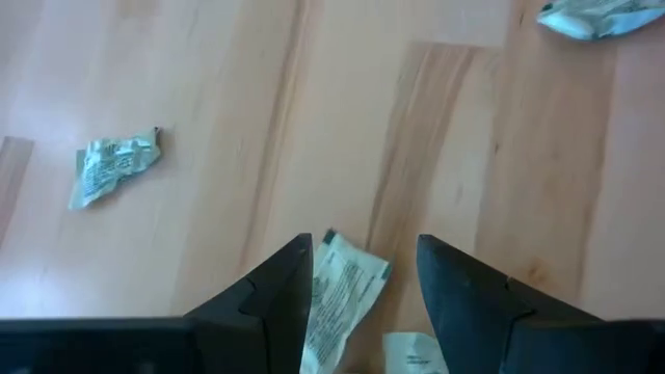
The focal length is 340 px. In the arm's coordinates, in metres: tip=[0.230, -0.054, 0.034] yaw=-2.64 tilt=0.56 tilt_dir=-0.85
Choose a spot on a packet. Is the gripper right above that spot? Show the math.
Packet: at (343, 296)
Going straight down, the gripper lands at: (370, 250)
Gap right in the picture ≈ -0.012 m
Gap up in the picture ≈ -0.020 m
Picture right, in the arm's axes = (cos(yaw), sin(yaw)) = (cos(-2.64), sin(-2.64)) = (-0.877, -0.481)
Picture up, in the arm's axes = (-sin(yaw), cos(yaw)) = (0.481, -0.877)
Move = gap right × picture right + gap up × picture up = -0.012 × (-0.877, -0.481) + (-0.020) × (0.481, -0.877) = (0.001, 0.023) m
Target = tip + move = (0.230, -0.054) + (0.001, 0.023) = (0.231, -0.031) m
Distance to move = √(0.001² + 0.023²) = 0.023 m
Lined up (within 0.02 m)? 0.023 ≥ 0.02, so no
